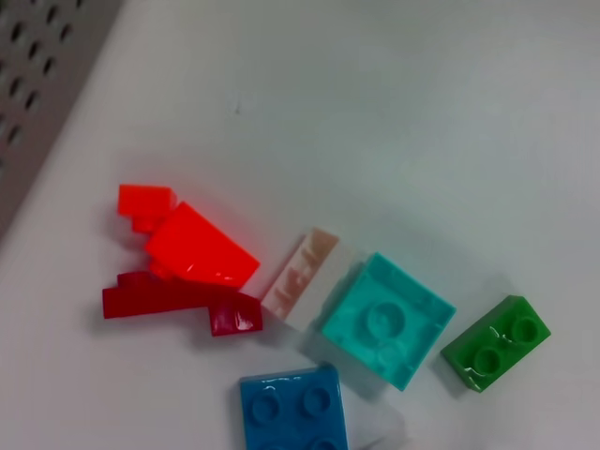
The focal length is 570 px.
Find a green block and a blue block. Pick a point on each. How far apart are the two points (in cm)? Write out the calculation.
Green block: at (496, 342), depth: about 18.6 cm
Blue block: at (292, 409), depth: about 17.8 cm
Offset across the image: about 6.9 cm
Depth offset = 18.6 - 17.8 = 0.8 cm
Straight-line distance = sqrt(offset across the image^2 + depth offset^2) = sqrt(6.9^2 + 0.8^2) = 6.9 cm
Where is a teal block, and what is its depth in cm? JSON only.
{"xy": [389, 320], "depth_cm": 18.4}
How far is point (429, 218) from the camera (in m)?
0.198
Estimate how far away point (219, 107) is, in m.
0.195
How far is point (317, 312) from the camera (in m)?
0.180
